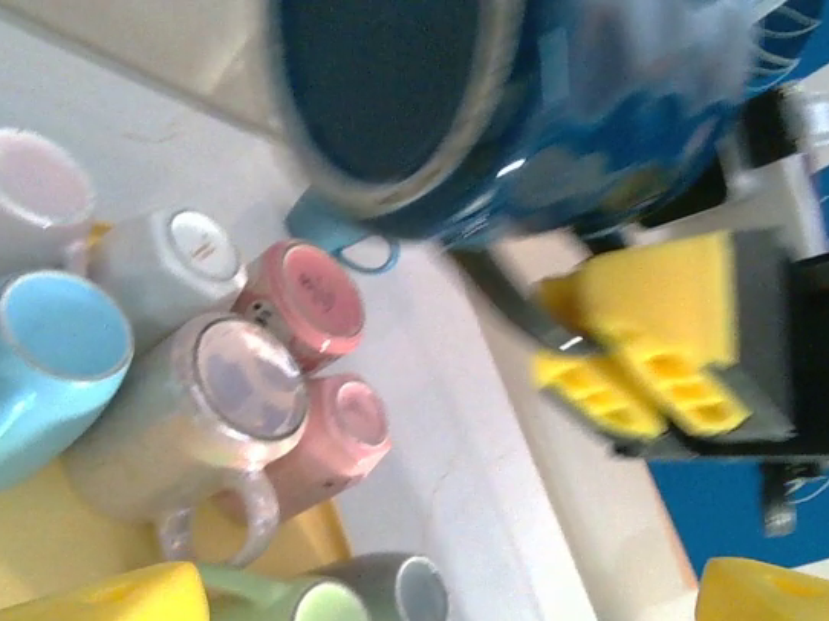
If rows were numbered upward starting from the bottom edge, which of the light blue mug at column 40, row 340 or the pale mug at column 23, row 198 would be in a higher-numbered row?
The pale mug

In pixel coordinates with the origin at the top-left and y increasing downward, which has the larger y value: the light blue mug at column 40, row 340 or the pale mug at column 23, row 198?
The light blue mug

